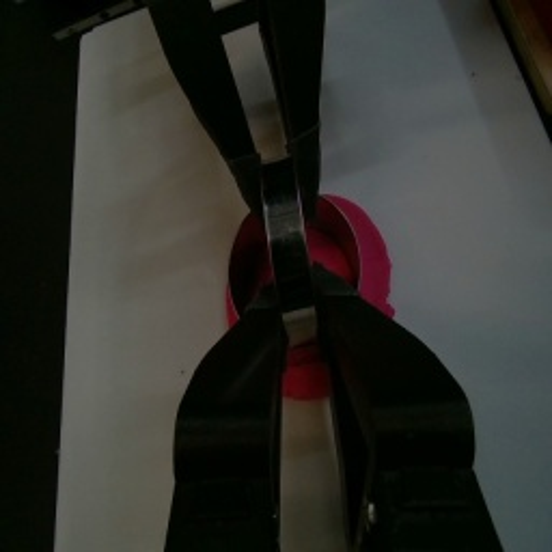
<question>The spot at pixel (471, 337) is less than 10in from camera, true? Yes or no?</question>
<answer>yes</answer>
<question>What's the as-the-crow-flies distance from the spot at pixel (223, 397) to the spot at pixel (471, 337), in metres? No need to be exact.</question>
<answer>about 0.12m</answer>
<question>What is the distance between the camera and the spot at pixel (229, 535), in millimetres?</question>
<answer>about 63mm</answer>
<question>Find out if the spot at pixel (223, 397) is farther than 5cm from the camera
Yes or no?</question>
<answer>yes</answer>
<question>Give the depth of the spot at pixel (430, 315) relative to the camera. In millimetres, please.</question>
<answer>about 151mm</answer>
